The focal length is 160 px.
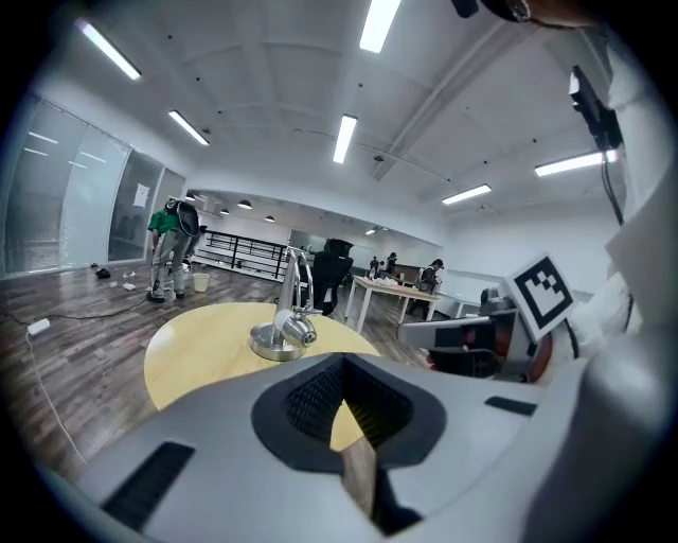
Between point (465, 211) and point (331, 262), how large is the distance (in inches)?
183.15

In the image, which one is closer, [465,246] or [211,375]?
[211,375]

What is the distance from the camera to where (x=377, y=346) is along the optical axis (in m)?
1.948

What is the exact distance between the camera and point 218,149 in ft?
10.565

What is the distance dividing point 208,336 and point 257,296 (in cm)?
258.1

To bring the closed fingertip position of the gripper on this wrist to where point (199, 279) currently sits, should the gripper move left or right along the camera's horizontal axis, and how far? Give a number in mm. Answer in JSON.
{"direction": "left", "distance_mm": 2201}

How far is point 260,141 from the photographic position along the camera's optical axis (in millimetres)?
3265

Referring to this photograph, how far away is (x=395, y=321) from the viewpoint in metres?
3.113

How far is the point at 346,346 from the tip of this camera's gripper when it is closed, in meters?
0.413

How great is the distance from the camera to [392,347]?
2.001 meters

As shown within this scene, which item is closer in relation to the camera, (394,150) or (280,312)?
(280,312)

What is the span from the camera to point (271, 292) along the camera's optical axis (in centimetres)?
310.1

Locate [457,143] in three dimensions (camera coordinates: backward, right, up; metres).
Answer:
(-2.019, 2.070, 2.319)

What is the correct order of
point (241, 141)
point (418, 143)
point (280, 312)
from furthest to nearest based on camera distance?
point (241, 141) → point (418, 143) → point (280, 312)

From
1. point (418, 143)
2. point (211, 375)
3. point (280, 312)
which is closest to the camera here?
point (211, 375)

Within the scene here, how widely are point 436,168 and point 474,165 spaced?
0.798m

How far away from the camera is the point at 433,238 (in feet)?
14.833

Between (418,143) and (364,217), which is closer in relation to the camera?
(418,143)

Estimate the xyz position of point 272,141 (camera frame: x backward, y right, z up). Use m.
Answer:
(-3.266, -1.779, 3.404)

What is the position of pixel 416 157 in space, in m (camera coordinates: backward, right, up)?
(-2.767, 1.590, 2.442)

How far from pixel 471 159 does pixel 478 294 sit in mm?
3190

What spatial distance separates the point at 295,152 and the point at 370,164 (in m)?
2.039

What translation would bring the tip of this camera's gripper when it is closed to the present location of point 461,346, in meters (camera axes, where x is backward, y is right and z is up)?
(-0.024, 0.116, -0.023)

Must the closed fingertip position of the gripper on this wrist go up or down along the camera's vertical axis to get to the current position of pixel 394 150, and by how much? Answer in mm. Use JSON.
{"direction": "up", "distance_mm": 2661}

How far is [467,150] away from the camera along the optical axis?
6.654ft

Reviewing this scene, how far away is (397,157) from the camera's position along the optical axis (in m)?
2.409

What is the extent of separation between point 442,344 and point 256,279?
4.237 metres
